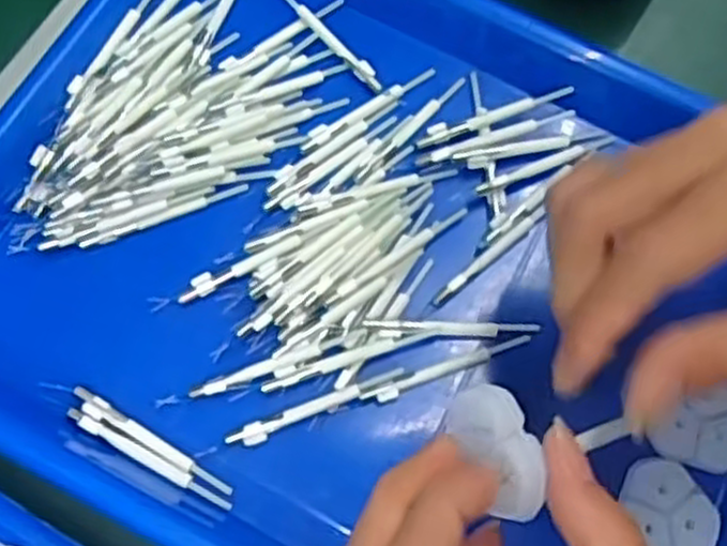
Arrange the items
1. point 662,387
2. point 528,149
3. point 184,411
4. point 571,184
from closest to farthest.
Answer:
point 662,387 → point 571,184 → point 184,411 → point 528,149

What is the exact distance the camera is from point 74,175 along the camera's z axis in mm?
333

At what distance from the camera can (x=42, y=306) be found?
338 millimetres

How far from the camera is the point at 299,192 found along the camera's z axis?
0.350m

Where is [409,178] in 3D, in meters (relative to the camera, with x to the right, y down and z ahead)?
(0.019, -0.039, 0.352)

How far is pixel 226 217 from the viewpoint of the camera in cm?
34.6

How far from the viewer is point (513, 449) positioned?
228mm

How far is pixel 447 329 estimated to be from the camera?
33.1cm

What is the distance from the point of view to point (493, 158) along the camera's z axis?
35.4 centimetres

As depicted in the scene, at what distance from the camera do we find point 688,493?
12.34 inches

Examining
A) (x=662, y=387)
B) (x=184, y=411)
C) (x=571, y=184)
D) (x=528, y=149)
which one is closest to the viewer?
(x=662, y=387)

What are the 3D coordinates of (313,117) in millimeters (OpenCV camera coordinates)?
(-21, -67, 361)

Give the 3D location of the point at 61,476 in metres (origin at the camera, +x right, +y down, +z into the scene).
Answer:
(-0.103, 0.069, 0.298)

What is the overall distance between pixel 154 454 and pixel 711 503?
203mm

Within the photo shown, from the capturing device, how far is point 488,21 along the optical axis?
1.174 feet

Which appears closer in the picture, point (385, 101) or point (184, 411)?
point (184, 411)

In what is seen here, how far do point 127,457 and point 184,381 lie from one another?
33mm

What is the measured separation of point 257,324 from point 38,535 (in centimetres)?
10.2

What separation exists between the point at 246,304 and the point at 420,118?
0.356ft

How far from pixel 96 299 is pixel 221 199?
0.062 meters

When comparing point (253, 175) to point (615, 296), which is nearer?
point (615, 296)

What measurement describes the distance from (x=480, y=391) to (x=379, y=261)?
106mm

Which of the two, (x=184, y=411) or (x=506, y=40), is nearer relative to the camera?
(x=184, y=411)
